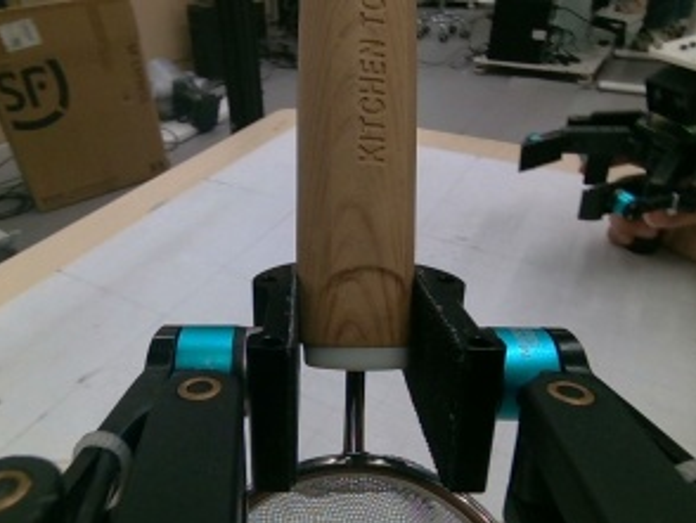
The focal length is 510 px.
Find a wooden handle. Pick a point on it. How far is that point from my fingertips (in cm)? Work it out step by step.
Where the fingertips would meet: at (350, 312), depth ≈ 11.2 cm
Wooden handle: at (356, 31), depth ≈ 8.3 cm
Forward = object depth − fingertip depth = 8.3 − 11.2 = -2.9 cm
Right of the fingertips ≈ -0.2 cm
Down from the fingertips ≈ -4.7 cm
Straight-line distance = √(forward² + right² + down²) = √((-2.9)² + (-0.2)² + (-4.7)²) = 5.5 cm
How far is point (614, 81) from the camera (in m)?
2.84
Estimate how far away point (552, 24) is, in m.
2.84
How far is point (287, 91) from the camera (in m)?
3.00
